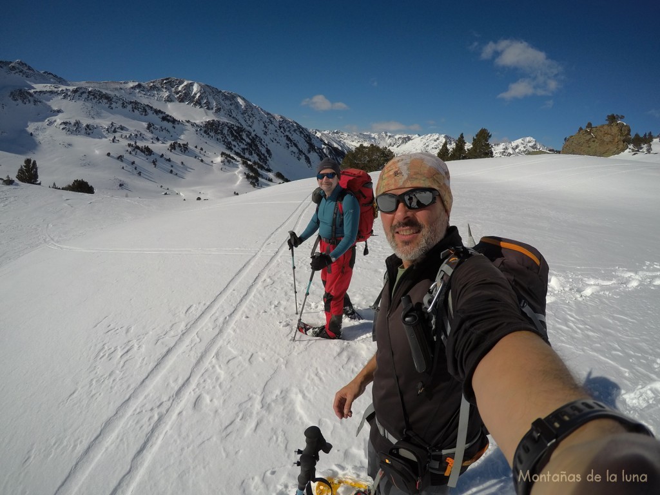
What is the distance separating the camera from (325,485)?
2.13m

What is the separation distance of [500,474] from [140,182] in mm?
74213

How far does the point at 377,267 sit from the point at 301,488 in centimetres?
485

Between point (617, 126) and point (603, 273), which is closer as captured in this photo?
point (603, 273)

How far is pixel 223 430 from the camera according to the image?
2.68 meters

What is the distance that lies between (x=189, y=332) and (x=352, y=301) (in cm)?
258

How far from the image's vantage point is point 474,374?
108 centimetres

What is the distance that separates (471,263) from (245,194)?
74.2 ft

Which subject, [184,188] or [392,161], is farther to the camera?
[184,188]

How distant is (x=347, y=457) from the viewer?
2.42 meters

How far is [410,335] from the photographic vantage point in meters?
1.32

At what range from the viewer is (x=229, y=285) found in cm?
564

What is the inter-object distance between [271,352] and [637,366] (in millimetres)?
4065

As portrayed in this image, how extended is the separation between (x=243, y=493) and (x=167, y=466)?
742 mm

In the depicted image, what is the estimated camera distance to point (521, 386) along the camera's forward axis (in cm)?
93

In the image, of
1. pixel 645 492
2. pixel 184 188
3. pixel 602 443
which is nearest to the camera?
pixel 645 492

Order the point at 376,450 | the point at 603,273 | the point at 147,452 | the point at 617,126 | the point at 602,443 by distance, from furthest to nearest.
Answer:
the point at 617,126 > the point at 603,273 > the point at 147,452 > the point at 376,450 > the point at 602,443

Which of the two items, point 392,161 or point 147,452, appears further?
point 147,452

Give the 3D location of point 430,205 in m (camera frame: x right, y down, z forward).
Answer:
(0.62, -0.26, 1.76)

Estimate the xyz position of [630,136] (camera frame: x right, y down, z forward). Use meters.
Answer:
(41.08, -15.13, 39.16)

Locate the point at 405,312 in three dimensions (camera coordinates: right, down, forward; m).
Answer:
(0.35, 0.30, 1.32)

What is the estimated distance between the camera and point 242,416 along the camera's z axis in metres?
2.81

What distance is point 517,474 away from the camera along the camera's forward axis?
0.74 metres
